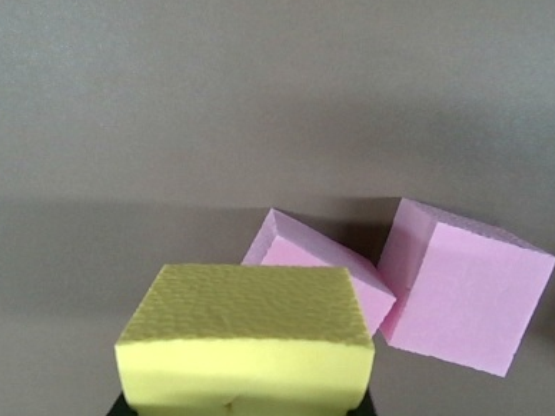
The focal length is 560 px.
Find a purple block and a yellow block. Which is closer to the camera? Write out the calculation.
Purple block: pixel (468, 280), depth: about 25.2 cm
Yellow block: pixel (245, 359), depth: about 12.8 cm
Comparison: 12.8 < 25.2
Closer: yellow block
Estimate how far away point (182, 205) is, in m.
0.30
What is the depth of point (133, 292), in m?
0.31
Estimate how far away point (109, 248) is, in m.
0.30
